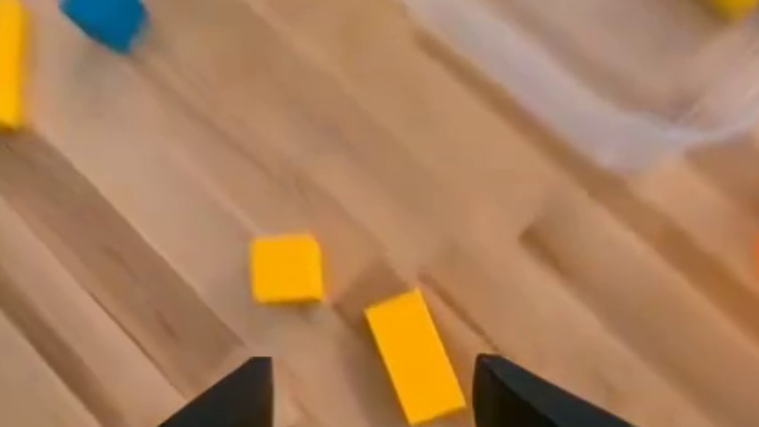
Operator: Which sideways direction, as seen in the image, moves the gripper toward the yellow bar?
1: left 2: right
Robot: 2
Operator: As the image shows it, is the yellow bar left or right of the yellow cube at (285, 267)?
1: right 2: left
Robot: 1
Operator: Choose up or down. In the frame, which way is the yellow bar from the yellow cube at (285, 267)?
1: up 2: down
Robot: 2
